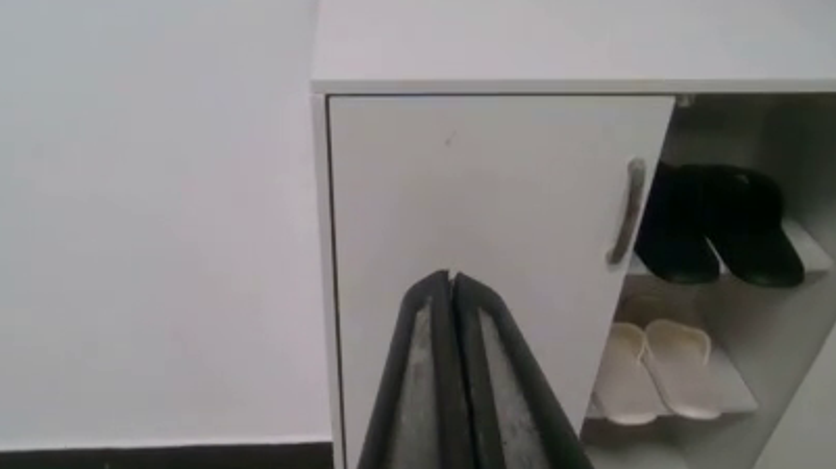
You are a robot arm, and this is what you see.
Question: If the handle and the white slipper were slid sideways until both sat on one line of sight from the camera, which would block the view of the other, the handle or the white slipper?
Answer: The handle

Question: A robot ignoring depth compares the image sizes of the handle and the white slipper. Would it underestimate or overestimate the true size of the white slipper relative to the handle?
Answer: Underestimate

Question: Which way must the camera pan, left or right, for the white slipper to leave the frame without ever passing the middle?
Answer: Left

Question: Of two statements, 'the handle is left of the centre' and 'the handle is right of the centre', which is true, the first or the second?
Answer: The second

